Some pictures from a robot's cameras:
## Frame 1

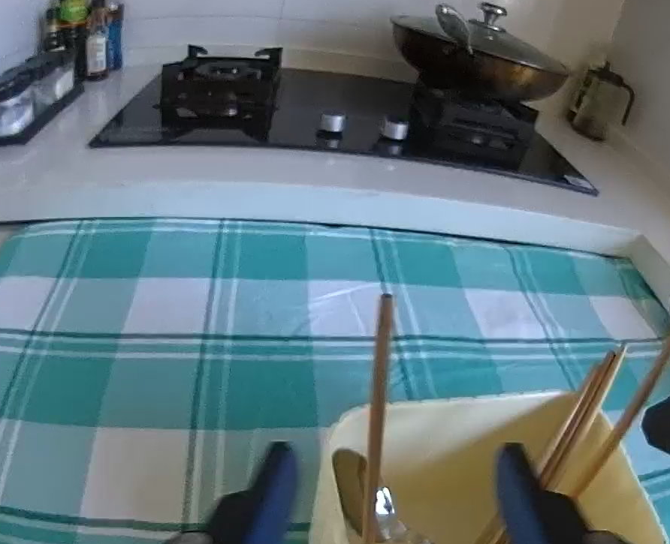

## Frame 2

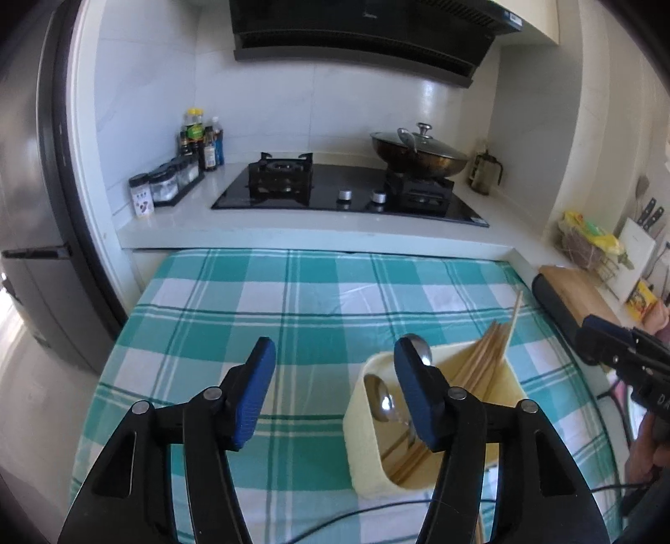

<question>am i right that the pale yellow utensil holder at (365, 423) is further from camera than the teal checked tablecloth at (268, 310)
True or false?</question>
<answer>False</answer>
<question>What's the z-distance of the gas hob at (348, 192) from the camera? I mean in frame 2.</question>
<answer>61.4 centimeters</answer>
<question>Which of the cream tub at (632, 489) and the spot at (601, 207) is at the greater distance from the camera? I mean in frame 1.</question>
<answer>The spot at (601, 207)</answer>
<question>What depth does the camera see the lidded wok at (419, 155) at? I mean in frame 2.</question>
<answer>59.3 centimeters</answer>
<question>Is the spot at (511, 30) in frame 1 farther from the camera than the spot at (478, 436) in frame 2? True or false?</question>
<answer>True</answer>
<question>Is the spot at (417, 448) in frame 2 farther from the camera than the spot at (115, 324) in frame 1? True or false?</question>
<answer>False</answer>
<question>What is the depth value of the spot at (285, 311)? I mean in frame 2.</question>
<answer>41.7 centimeters</answer>
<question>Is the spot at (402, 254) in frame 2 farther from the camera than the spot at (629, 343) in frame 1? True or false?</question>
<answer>True</answer>
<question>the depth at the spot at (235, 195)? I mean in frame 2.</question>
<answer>62.2 centimeters</answer>
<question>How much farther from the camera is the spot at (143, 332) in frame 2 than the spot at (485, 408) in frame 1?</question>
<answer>11.4 centimeters</answer>
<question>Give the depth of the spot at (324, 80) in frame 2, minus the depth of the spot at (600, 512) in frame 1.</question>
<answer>56.5 centimeters</answer>
